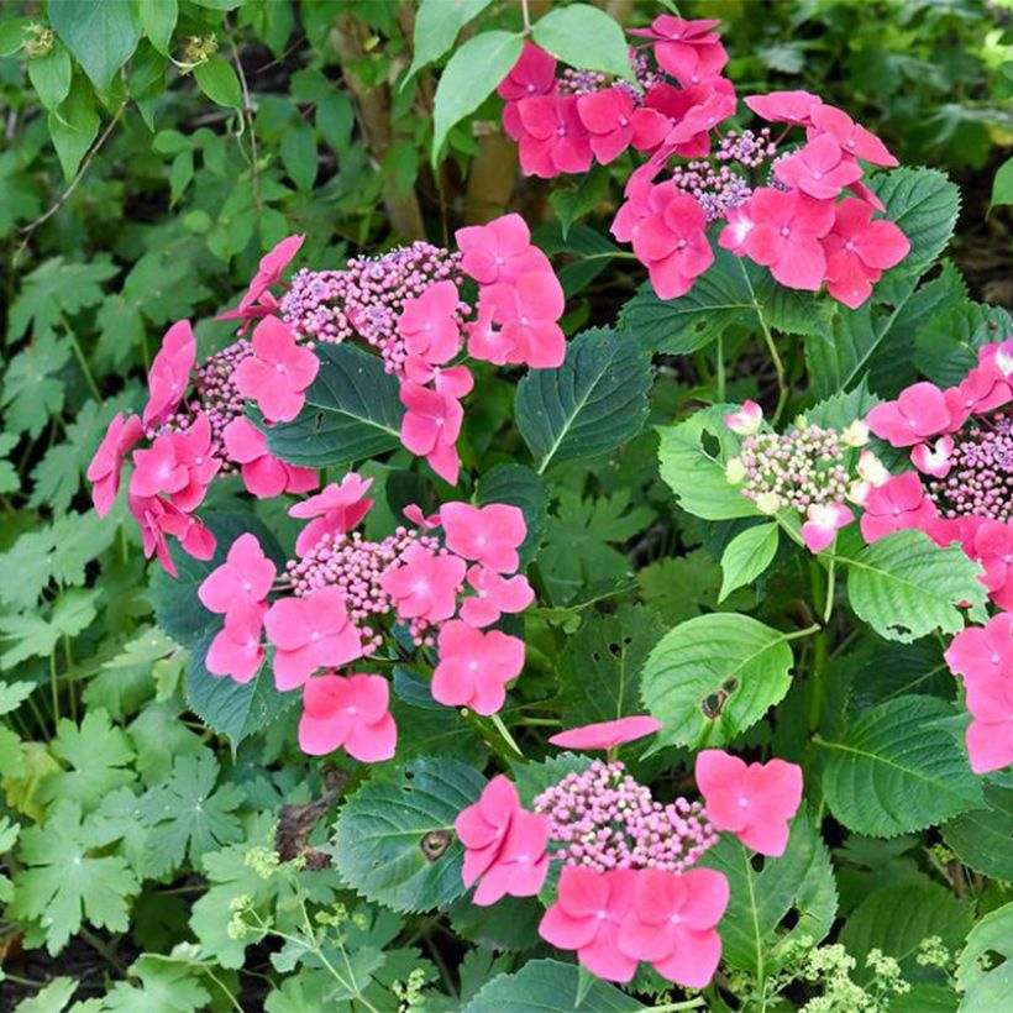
Input: wondering how long the pink flower bud cluster at (622, 823) is
Output: Approx. 2.5 inches.
Input: More than 3.2 inches wide: is that true of the red-tinged flower at (677, 923)? True or false?
Output: False.
Input: open gripper how much for the light green leaf at (898, 770)?
Output: Approx. 2.2 inches.
